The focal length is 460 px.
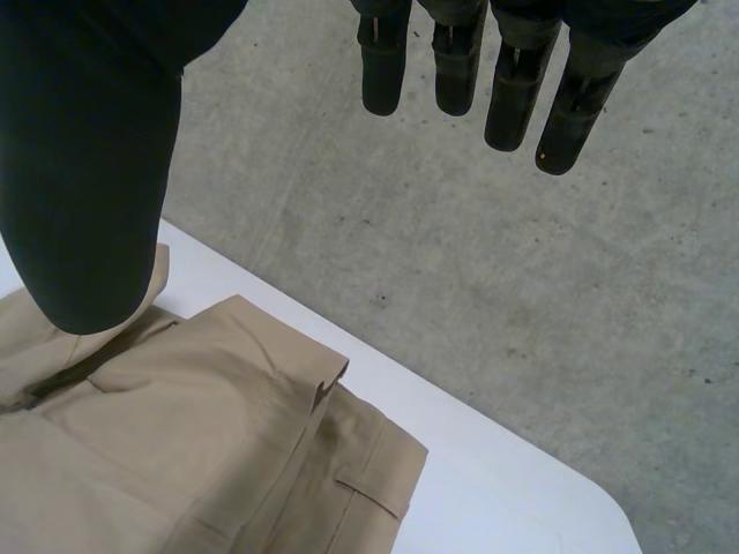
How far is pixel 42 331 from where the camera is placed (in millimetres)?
365

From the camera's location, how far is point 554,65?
1.880ft

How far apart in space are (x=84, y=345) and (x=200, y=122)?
1.484 feet

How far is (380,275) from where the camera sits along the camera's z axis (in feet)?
2.250

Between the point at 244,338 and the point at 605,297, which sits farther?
the point at 605,297

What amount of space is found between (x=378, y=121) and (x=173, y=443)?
50.2cm

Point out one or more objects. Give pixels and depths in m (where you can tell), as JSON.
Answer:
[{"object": "tan shorts", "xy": [198, 439], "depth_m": 0.290}, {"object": "white desk", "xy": [508, 486]}]

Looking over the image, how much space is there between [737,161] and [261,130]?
63.0 cm

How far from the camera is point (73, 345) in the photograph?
369 millimetres

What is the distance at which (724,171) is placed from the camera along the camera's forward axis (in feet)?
1.802

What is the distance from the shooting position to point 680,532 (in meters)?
0.645

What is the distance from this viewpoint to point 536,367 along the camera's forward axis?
2.143 feet

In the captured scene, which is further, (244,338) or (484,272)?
(484,272)

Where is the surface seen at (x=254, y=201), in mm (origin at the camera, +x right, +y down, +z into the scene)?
(-174, -113, 716)

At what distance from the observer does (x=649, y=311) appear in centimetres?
60.0

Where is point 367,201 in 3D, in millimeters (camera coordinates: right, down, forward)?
(3, -105, 670)

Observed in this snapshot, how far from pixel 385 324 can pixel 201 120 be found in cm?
43.1

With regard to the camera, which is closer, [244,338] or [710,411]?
[244,338]
